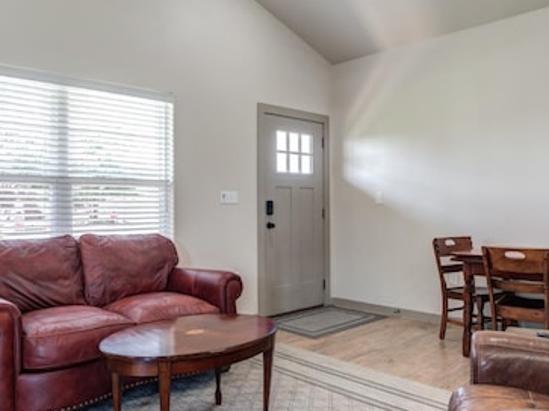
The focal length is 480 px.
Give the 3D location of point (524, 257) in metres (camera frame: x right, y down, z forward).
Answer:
(1.66, 0.35, 3.29)

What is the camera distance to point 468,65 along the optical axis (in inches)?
173

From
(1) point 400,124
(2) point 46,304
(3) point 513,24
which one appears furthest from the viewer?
(1) point 400,124

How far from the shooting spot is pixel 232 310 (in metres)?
3.21

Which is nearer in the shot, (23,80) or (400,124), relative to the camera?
(23,80)

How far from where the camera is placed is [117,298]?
10.5 feet

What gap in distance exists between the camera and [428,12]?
4294mm

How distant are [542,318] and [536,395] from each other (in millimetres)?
1753

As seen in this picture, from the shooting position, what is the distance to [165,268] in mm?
3503

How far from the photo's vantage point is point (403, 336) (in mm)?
4155

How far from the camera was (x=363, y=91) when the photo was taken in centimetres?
518

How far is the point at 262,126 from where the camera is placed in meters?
4.72

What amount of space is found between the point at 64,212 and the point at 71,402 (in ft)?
4.79

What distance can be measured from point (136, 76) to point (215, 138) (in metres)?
0.89

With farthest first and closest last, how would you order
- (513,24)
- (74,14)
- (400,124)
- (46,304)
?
(400,124)
(513,24)
(74,14)
(46,304)

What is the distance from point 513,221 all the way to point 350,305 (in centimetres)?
189

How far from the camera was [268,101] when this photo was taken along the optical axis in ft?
15.7

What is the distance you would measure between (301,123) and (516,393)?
3822mm

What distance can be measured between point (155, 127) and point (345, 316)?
2.63 meters

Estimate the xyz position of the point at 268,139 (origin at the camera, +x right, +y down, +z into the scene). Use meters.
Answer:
(-0.07, -0.66, 4.79)

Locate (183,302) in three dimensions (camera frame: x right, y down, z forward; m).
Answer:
(-0.59, 0.63, 3.05)

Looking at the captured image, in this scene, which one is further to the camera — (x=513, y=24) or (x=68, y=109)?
(x=513, y=24)

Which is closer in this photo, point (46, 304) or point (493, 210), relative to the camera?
point (46, 304)
